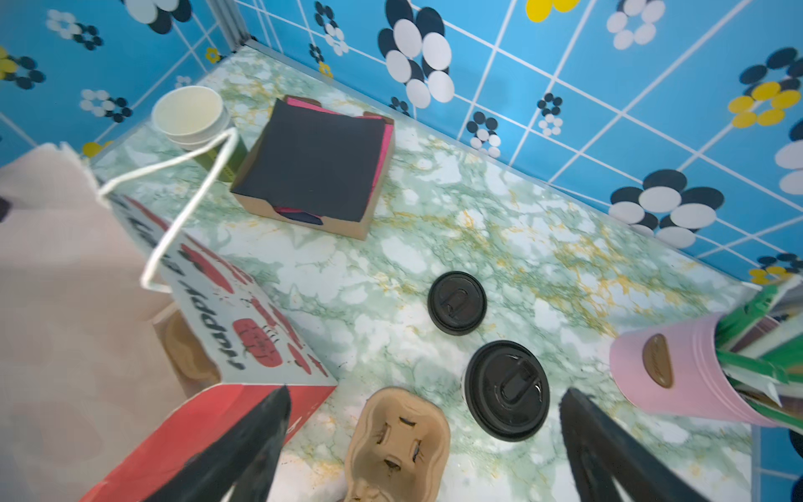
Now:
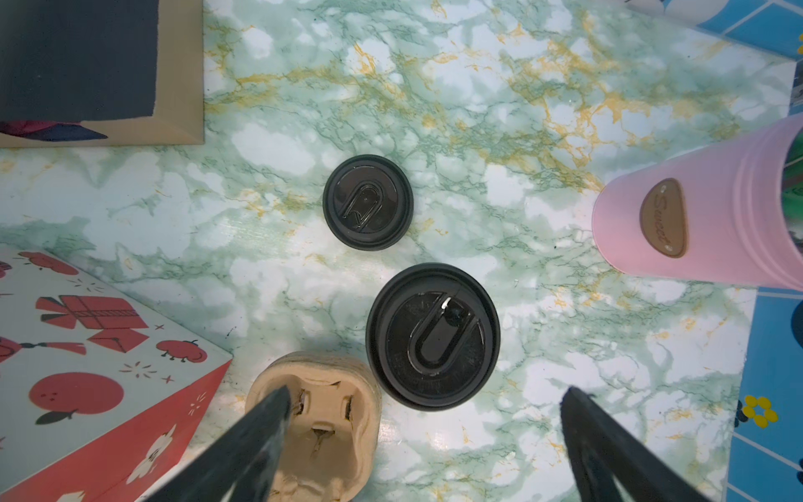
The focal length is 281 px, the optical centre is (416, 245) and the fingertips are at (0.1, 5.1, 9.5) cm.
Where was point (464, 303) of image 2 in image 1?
[533, 366]
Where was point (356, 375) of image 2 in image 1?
[440, 412]
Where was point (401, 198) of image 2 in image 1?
[481, 304]
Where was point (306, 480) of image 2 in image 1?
[385, 491]
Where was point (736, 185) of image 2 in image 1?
[693, 342]
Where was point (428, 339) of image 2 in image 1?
[508, 384]
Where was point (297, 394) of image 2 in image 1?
[381, 424]
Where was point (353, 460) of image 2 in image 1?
[420, 486]
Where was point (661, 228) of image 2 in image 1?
[656, 365]
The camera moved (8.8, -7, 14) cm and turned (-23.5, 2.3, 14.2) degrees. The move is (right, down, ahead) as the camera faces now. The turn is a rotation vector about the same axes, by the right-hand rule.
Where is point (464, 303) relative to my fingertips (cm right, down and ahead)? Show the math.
In image 1: (533, 366)
Lens distortion: small
With the camera's turn undone = (533, 366) rotated by (23.5, -2.3, -14.2) degrees = (523, 216)
Parallax in y = 216 - 303 = -87 px
Pixels from centre = 216 - 245 = -29 px
Depth = (focal length * move down - pixels from centre * move ahead) / parallax = (281 * (-7) - (-29) * 14) / (-87) = (-1967 - (-406)) / (-87) = -1561 / (-87) = 17.9 cm
Right of the camera: about 3.1 cm
Down from the camera: about 3.4 cm
Offset = (right, down, depth) - fingertips = (3.1, 3.4, 17.9) - (0.1, 5.1, 9.5) = (3.0, -1.7, 8.4) cm
Is that point where the fingertips would close? no
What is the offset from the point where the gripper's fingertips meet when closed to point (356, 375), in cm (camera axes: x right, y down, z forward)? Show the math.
In image 1: (440, 412)
Lens distortion: small
With the camera's turn undone = (440, 412) rotated by (23.5, -2.3, -14.2) degrees = (448, 273)
Parallax in y = 273 - 375 = -102 px
Pixels from centre = 273 - 245 = 28 px
Depth = (focal length * move down - pixels from centre * move ahead) / parallax = (281 * (-7) - 28 * 14) / (-102) = (-1967 - 392) / (-102) = -2359 / (-102) = 23.1 cm
Right of the camera: about -4.9 cm
Down from the camera: about 10.0 cm
Offset = (right, down, depth) - fingertips = (-4.9, 10.0, 23.1) - (0.1, 5.1, 9.5) = (-5.0, 4.9, 13.6) cm
Is that point where the fingertips would close? no
